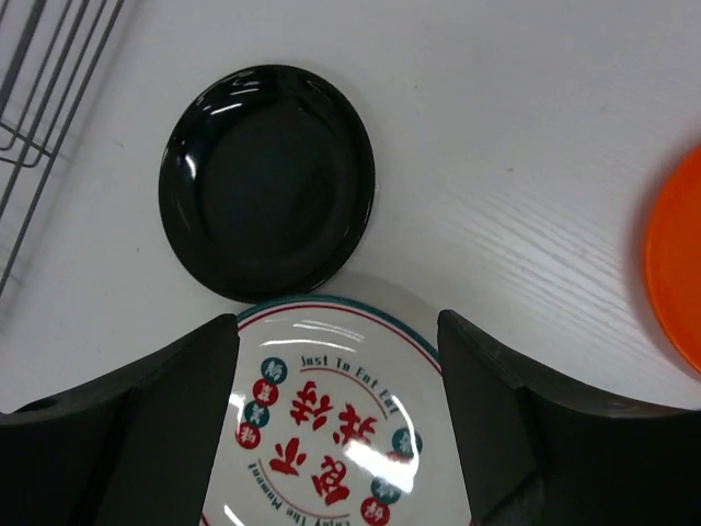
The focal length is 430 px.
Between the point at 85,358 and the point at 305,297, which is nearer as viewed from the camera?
the point at 305,297

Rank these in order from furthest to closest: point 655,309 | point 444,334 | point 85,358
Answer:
point 85,358
point 655,309
point 444,334

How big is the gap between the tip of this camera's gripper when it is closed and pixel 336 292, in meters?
0.126

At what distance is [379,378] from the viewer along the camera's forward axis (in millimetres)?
263

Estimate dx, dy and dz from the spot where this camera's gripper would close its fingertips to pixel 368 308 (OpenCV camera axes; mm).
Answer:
(14, 5, 100)

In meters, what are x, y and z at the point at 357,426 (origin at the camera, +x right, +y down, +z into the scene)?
(0.003, 0.099, 0.267)

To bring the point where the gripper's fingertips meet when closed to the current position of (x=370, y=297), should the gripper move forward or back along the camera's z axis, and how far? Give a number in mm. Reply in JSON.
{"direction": "forward", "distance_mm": 120}

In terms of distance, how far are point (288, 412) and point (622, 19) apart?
0.300m

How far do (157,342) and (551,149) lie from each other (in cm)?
28.9

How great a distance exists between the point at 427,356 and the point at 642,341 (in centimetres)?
11.4

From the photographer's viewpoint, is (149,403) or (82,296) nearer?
(149,403)

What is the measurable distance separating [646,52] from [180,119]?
281 mm

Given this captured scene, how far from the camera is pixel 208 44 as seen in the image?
0.989 ft

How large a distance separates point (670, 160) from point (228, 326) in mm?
237

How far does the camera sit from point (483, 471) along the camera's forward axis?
99 mm

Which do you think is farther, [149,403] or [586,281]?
[586,281]

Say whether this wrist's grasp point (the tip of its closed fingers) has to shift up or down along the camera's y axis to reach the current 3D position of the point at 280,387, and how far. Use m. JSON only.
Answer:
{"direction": "down", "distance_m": 0.060}

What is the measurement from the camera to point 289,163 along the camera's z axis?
0.279 metres

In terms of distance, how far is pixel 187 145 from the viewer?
0.293m

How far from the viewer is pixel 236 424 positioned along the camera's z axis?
0.290m

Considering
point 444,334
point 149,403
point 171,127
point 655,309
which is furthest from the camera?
point 171,127

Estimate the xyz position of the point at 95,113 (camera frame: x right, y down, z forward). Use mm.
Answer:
(-197, -117, 328)

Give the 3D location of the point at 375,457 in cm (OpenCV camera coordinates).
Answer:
(1.4, 11.7, 26.5)

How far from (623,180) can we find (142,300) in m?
0.320

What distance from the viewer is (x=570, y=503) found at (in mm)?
63

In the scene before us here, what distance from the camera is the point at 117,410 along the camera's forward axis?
0.242 feet

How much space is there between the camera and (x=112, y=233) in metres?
0.324
